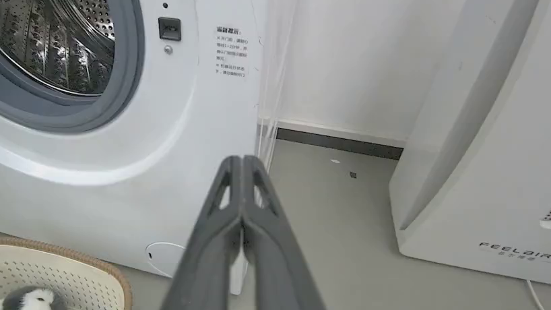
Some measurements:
Prompt: How far back from the lens is the spot at pixel x=495, y=199 (inches)?
Response: Close to 22.3 in.

Prompt: How far back from the lens is the spot at pixel x=434, y=85 (inches)?
Response: Close to 25.8 in.

Prompt: How far back from the lens is the spot at pixel x=159, y=44 (inches)?
Response: Close to 13.1 in.

Prompt: How far back from the lens is the spot at pixel x=327, y=158 (inches)?
Response: Close to 38.0 in.

